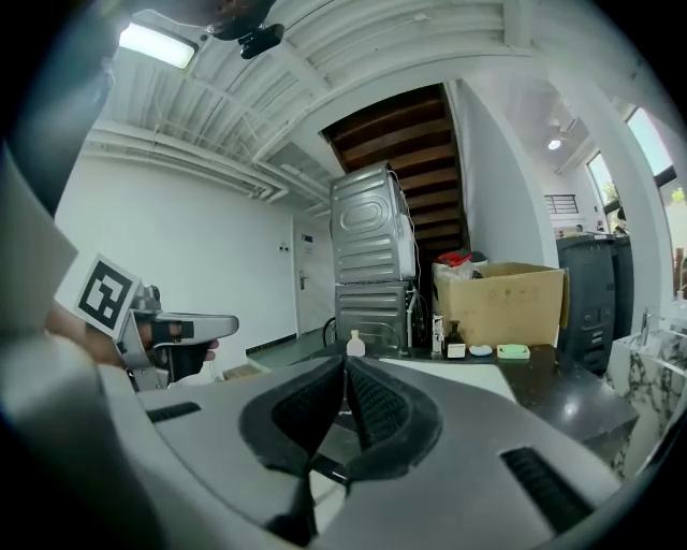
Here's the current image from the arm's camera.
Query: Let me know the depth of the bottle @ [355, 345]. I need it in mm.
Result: 636mm.
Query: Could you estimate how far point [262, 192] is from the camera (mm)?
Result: 2047mm.
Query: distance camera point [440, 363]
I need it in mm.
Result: 494mm.
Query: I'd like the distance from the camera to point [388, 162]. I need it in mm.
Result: 988mm.
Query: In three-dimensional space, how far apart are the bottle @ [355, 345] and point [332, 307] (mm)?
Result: 2797mm.
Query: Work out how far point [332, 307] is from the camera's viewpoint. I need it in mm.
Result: 3384mm.
